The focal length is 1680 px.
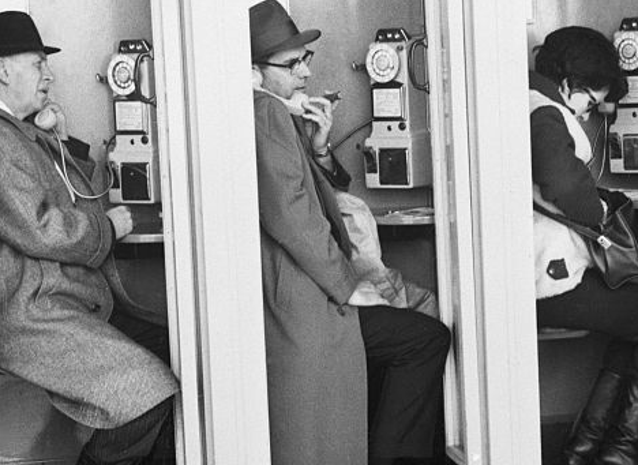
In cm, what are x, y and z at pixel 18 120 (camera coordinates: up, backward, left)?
(30, -456, 82)

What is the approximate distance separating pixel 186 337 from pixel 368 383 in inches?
25.3

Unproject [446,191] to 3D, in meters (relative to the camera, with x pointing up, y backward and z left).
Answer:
(0.12, -4.75, -0.36)

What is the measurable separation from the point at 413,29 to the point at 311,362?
1.06 m

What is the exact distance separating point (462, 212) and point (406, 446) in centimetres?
69

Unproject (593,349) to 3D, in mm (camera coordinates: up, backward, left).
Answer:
(-351, -5063, -824)

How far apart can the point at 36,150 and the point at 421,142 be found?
1154 mm

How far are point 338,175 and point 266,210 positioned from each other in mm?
621

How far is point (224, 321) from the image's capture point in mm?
4447

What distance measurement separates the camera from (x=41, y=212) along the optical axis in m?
4.54

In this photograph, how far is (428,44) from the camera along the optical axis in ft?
15.6

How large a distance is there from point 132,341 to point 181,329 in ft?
0.70

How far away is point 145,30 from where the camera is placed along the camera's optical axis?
4850 millimetres

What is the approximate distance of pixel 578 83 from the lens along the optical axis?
16.4 feet

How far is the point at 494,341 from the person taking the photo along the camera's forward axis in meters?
4.63

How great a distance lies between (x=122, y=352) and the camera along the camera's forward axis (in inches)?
179

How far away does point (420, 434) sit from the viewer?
480cm

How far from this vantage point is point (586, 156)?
4927 mm
